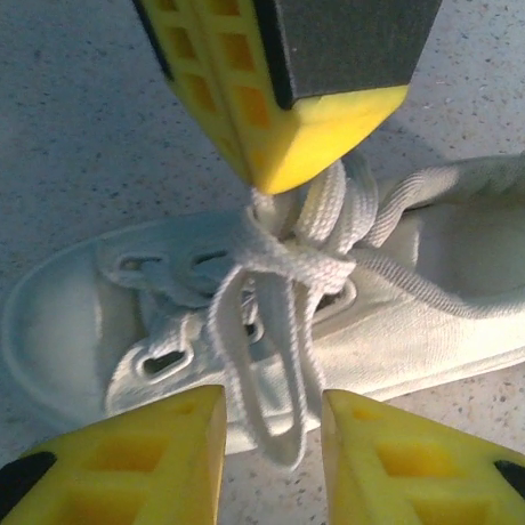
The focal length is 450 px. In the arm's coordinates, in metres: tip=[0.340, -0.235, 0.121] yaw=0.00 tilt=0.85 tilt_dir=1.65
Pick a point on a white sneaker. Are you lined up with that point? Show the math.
White sneaker: pixel (451, 273)
Where the gripper would land, going straight down: (288, 417)
Error right in the image ≈ 0.067 m
Error up in the image ≈ 0.057 m
Image right, in the arm's axes = (cos(yaw), sin(yaw)) = (cos(0.00), sin(0.00)) = (1.000, 0.000)
Image up, in the arm's axes = (-sin(yaw), cos(yaw)) = (0.000, 1.000)
Move = error right * image right + error up * image up = 0.067 * (1.000, 0.000) + 0.057 * (0.000, 1.000) = (0.067, 0.057) m
Target = tip + move = (0.340, -0.235) + (0.067, 0.057) = (0.407, -0.178) m
Distance to move = sqrt(0.067^2 + 0.057^2) = 0.088 m
Lined up (within 0.02 m)? 0.088 >= 0.02, so no
